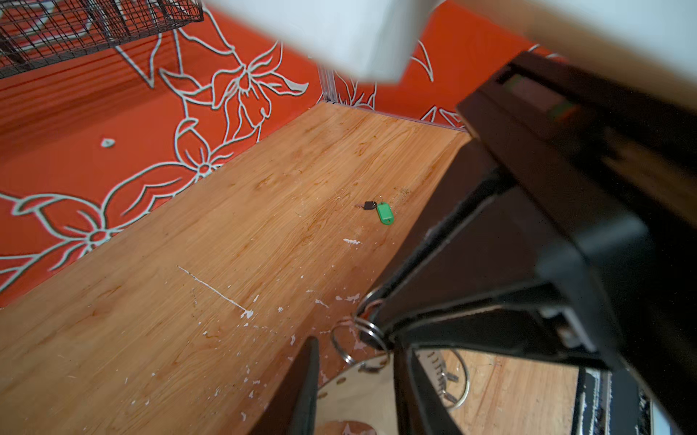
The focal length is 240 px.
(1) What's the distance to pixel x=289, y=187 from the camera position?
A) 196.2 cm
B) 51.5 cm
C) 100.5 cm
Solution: B
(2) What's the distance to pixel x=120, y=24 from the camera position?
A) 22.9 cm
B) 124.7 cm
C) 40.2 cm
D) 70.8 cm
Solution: C
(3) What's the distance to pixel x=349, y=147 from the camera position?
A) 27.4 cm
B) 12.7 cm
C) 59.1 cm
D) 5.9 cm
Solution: C
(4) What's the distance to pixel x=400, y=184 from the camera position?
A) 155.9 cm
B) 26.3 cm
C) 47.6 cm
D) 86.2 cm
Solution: C
